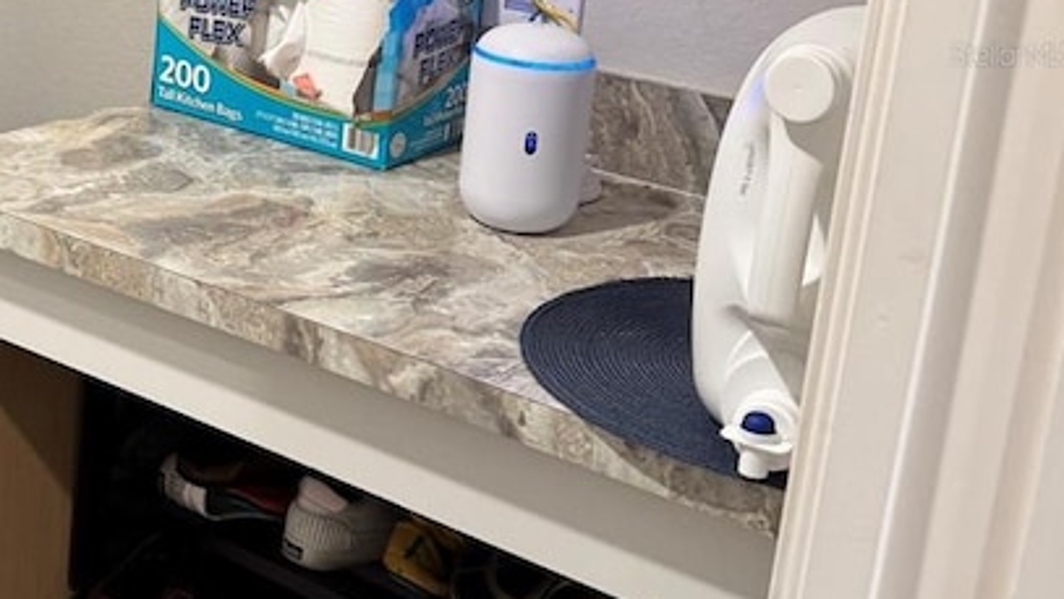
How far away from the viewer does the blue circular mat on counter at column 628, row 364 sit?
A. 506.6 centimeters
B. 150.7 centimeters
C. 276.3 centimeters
B

